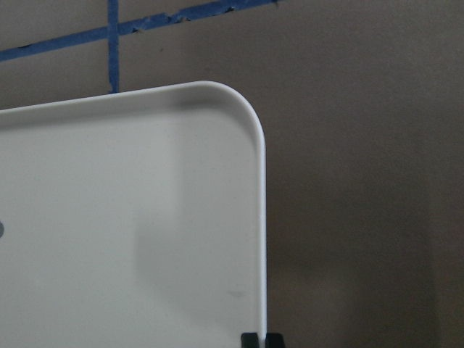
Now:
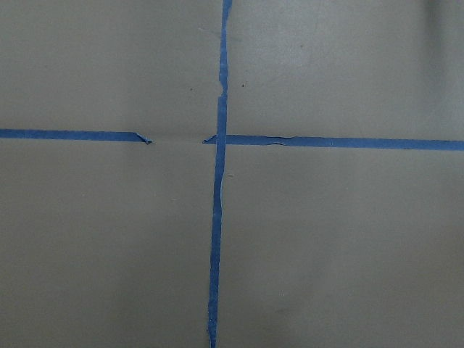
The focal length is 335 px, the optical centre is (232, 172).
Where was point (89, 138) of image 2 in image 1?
out of view
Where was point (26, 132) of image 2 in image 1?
out of view
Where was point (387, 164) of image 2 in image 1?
out of view
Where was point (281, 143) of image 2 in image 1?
out of view
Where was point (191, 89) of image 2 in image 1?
out of view
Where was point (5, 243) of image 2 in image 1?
[354, 170]
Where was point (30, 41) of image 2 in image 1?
out of view
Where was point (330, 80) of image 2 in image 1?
out of view
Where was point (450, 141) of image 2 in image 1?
out of view
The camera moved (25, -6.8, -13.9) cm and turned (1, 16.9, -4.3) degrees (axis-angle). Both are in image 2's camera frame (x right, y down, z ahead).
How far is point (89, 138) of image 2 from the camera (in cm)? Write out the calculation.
Same point in image 1: out of view, so can't triangulate
Estimated depth ≈ 35.4 cm
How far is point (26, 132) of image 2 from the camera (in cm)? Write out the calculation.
Same point in image 1: out of view, so can't triangulate
Estimated depth ≈ 35.8 cm
